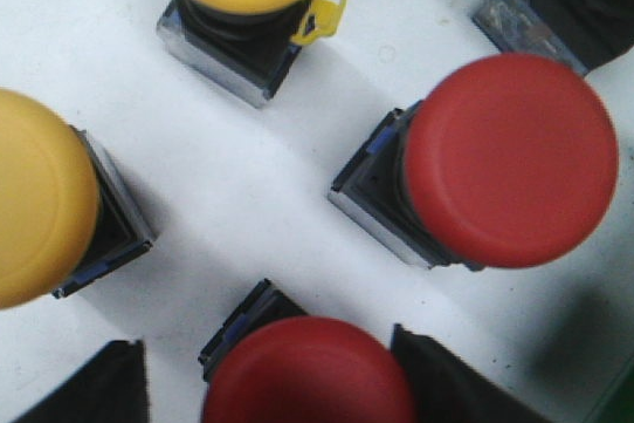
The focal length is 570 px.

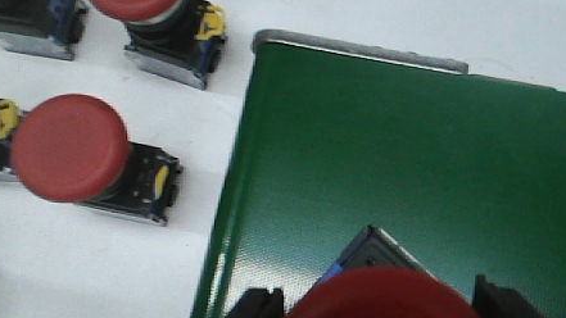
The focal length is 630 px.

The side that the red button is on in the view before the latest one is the right.
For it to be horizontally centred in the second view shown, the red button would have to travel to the right.
